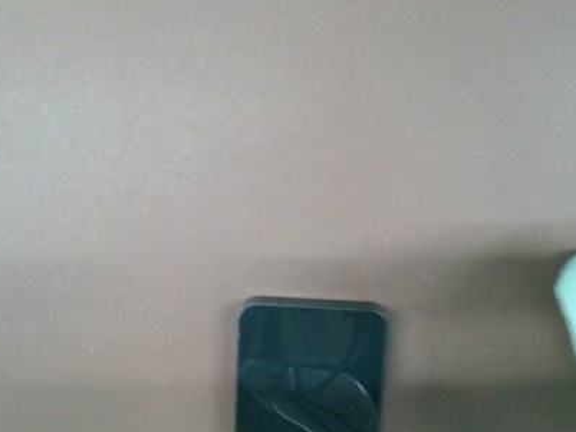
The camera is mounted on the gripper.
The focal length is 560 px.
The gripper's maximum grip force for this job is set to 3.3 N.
1. What distance is the small black phone at (309, 381) from the camera at? Roughly is fine.
Approx. 270 millimeters.
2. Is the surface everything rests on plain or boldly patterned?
Plain
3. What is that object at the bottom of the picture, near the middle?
It looks like a black phone with a shiny, reflective face.
4. Given 600 millimeters, is point (371, 431) nearer the camera than that? (Y/N)
Y.
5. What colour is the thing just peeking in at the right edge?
Pale mint green
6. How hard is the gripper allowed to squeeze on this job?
It may squeeze with up to 3.3 N of force.
